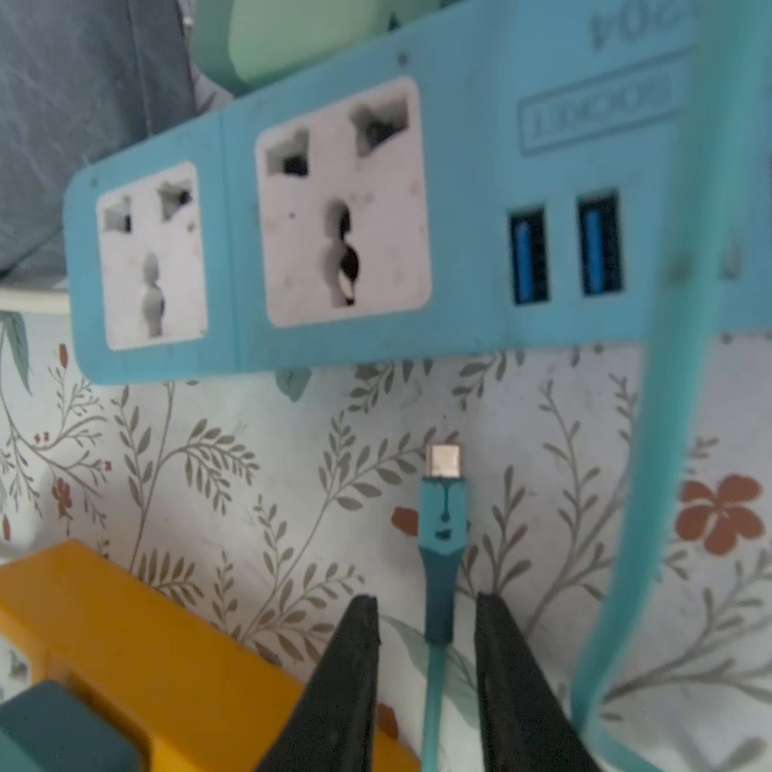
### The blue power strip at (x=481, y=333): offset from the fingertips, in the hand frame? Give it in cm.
0.8 centimeters to the right, 6.4 centimeters up and 0.1 centimeters back, gripper frame.

